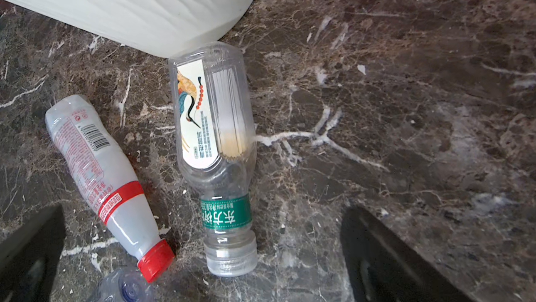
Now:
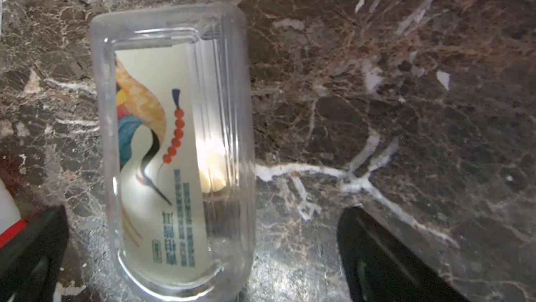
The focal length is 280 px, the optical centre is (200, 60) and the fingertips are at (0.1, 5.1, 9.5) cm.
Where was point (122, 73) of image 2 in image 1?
[179, 74]
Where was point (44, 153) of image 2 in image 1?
[149, 148]
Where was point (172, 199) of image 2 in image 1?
[200, 125]
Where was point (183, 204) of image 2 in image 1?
[205, 126]
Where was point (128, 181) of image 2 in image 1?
[183, 121]
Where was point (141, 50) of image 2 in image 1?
[187, 64]
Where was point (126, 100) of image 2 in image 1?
[181, 85]
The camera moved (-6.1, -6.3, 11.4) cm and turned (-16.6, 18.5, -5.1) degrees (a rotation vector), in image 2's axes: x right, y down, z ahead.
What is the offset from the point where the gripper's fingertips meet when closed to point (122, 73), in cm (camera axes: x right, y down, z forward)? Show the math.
In image 1: (179, 74)
Lens distortion: small
With the camera's turn undone = (179, 74) rotated by (16.6, -18.5, 5.1) degrees = (82, -18)
Parallax in y = -18 - 73 = -91 px
Pixels from centre = -18 - 60 = -78 px
Depth = (focal length * move down - pixels from centre * move ahead) / parallax = (280 * (-6.3) - (-78) * 11.4) / (-91) = (-1764 - (-889.2)) / (-91) = -874.8 / (-91) = 9.6 cm
Right of the camera = (x - centre x) * depth / focal length = (122 - 200) * 9.6 / 280 = -2.7 cm
Down from the camera = (y - centre y) * depth / focal length = (73 - 60) * 9.6 / 280 = 0.4 cm
From the fingertips = (right, down, depth) - fingertips = (-2.7, 0.4, 9.6) - (0.1, 5.1, 9.5) = (-2.8, -4.7, 0.1) cm
If I closed now, would that point be between the fingertips? no
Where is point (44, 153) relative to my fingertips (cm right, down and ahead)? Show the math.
In image 1: (149, 148)
Lens distortion: small
With the camera's turn undone = (149, 148) rotated by (16.6, -18.5, 5.1) degrees = (46, 59)
Parallax in y = 59 - 153 = -94 px
Pixels from centre = 59 - 60 = -1 px
Depth = (focal length * move down - pixels from centre * move ahead) / parallax = (280 * (-6.3) - (-1) * 11.4) / (-94) = (-1764 - (-11.4)) / (-94) = -1752.6 / (-94) = 18.6 cm
Right of the camera ~ -10.3 cm
Down from the camera ~ 5.8 cm
From the fingertips = (right, down, depth) - fingertips = (-10.3, 5.8, 18.6) - (0.1, 5.1, 9.5) = (-10.4, 0.7, 9.1) cm
If I closed now, would that point be between the fingertips? no
